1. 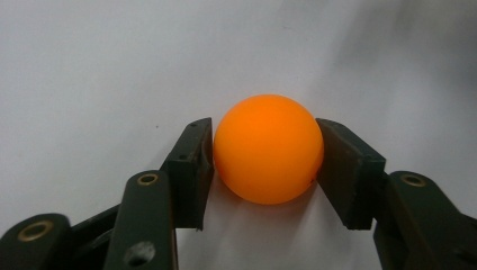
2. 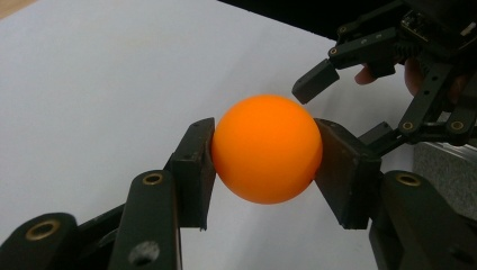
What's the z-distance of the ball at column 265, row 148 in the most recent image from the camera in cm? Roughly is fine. 7
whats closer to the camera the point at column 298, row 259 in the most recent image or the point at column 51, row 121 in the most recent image point at column 298, row 259 in the most recent image
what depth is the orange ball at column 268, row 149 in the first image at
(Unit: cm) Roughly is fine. 7
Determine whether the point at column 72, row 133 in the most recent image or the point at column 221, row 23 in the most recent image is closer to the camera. point at column 72, row 133 in the most recent image
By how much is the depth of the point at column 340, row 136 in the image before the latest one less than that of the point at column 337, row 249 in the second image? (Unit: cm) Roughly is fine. 11
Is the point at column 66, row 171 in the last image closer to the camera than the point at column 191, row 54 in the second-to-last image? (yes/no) No.
